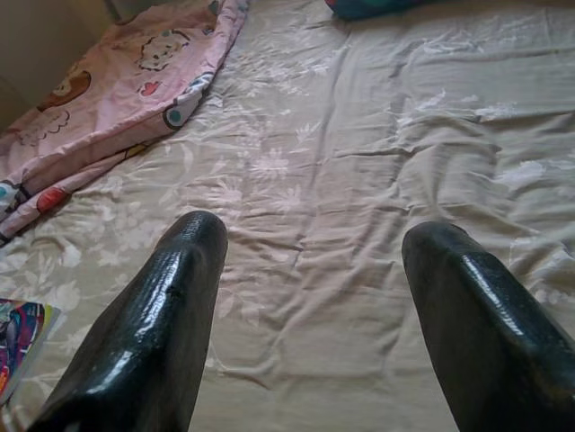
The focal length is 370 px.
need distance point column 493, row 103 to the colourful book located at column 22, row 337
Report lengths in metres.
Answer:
0.890
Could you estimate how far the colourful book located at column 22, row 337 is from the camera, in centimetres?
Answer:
56.6
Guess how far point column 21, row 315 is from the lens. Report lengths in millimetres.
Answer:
593
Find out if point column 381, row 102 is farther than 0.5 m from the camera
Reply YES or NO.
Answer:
YES
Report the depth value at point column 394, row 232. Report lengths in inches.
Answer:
20.6
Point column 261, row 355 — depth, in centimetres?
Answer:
46.4
